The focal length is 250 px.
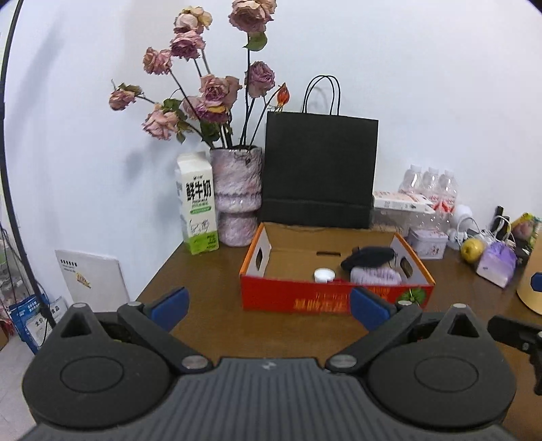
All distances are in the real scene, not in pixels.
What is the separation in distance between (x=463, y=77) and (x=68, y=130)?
132.8 cm

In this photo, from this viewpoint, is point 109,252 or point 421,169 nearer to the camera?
point 421,169

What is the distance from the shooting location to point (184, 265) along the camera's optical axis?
54.2 cm

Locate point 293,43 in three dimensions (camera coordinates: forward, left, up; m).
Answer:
(0.532, -0.063, 0.473)

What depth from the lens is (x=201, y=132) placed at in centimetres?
52.9

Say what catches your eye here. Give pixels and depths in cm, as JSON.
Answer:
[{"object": "brown table", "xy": [203, 271], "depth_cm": 52.0}, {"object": "yellow-green apple", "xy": [472, 250], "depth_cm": 51.0}, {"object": "red cardboard box", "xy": [288, 299], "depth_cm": 38.9}, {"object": "black paper bag", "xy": [320, 170], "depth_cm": 54.6}, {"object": "milk carton", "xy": [198, 207], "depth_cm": 55.4}, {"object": "black pouch", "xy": [368, 256], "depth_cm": 42.4}]

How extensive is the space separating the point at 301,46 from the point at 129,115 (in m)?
0.535

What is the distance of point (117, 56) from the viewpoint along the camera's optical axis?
0.556 meters

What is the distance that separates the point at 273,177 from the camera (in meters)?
0.565

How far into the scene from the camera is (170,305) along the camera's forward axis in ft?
0.379

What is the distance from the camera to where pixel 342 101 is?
0.581 m

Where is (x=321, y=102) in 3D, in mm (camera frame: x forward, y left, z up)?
(589, -135, 317)

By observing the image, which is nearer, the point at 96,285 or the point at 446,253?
the point at 446,253

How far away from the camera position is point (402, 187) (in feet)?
2.109

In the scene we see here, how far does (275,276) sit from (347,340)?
208mm

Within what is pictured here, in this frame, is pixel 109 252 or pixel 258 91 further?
pixel 109 252

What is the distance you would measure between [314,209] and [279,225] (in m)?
0.090

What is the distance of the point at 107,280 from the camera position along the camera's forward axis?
33.91 inches
